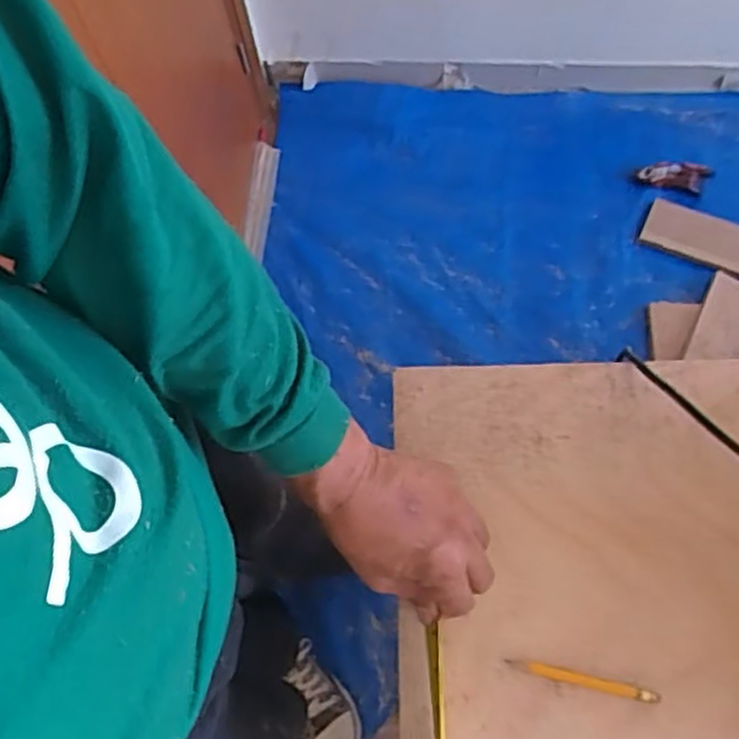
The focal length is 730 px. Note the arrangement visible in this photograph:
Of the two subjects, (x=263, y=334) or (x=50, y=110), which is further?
(x=263, y=334)

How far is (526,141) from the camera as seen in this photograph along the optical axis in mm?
1482

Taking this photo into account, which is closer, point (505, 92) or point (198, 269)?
point (198, 269)

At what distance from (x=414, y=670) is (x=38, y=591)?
37.7cm

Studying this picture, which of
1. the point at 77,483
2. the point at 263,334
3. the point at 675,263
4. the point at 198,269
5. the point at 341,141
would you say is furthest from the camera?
the point at 341,141

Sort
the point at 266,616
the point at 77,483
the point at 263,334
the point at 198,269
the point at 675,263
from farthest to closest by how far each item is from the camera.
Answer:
1. the point at 675,263
2. the point at 266,616
3. the point at 263,334
4. the point at 198,269
5. the point at 77,483

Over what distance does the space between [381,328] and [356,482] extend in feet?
3.093

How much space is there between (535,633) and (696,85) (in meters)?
1.282

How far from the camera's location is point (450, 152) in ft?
4.793

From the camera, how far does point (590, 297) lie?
1360 mm

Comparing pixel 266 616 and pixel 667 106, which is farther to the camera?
pixel 667 106

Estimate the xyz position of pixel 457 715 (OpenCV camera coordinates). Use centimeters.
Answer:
(6.2, 24.6, 51.8)

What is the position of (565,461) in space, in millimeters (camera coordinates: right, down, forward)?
(156, 74, 581)

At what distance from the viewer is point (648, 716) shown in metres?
0.508

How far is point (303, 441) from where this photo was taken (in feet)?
1.426

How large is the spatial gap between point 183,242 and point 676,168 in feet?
4.167

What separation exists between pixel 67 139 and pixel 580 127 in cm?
136.6

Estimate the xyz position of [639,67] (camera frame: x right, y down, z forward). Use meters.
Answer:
(0.521, -0.583, 1.410)

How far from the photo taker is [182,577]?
301 mm

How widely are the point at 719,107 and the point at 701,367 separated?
41.97 inches

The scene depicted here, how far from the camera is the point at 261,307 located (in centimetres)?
39.7

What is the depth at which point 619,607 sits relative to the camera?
537 mm

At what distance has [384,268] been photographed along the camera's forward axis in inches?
55.63
